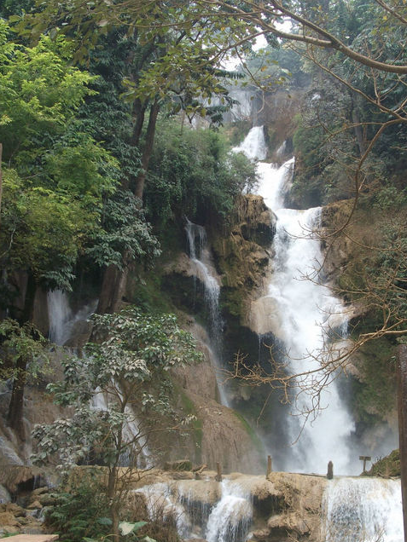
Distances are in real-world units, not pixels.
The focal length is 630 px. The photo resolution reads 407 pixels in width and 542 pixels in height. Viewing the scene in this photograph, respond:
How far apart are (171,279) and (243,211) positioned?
4.01 metres

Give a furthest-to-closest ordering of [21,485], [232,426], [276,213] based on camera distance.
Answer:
[276,213], [232,426], [21,485]

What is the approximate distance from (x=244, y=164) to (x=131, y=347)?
46.1ft

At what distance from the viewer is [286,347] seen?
20.2m

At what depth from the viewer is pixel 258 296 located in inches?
839

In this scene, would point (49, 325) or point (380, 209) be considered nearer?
point (49, 325)

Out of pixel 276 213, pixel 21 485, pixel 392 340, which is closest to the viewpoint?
pixel 21 485

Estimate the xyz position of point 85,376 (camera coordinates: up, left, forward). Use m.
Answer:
(-1.73, 1.93, 10.37)

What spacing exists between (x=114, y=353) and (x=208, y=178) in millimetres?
12328

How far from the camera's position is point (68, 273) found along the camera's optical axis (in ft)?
48.6

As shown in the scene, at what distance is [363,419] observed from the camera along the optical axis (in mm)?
19224

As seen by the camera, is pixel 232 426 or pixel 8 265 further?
pixel 232 426

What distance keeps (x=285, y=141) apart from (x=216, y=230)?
545 inches

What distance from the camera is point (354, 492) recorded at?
41.6ft

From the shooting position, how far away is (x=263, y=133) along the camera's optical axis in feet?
118

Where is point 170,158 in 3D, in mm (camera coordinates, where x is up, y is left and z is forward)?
(3629, 1071, 20626)

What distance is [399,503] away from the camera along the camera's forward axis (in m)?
12.7

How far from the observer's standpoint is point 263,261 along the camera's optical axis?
22.1m

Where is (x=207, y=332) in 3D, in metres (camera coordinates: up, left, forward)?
(-2.01, -0.14, 20.46)

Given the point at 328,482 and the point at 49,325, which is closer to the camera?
the point at 328,482

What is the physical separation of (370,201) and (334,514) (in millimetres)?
12909

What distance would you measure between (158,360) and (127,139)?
9761mm

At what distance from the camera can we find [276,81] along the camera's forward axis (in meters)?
5.17
